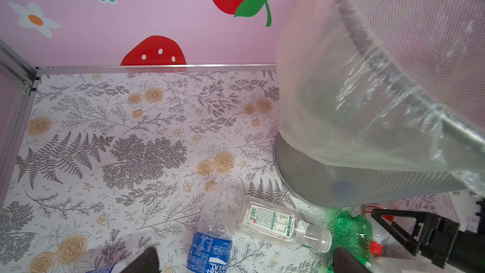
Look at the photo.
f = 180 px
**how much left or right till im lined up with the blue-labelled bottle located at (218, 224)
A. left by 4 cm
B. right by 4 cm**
A.

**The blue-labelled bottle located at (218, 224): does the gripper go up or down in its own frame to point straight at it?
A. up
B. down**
B.

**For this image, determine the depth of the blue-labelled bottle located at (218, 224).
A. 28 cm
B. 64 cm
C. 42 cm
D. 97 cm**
A.

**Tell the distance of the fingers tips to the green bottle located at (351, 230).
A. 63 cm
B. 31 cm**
B.

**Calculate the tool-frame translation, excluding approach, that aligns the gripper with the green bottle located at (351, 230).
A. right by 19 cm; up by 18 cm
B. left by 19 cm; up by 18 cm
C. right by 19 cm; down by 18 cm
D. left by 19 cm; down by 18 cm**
C.

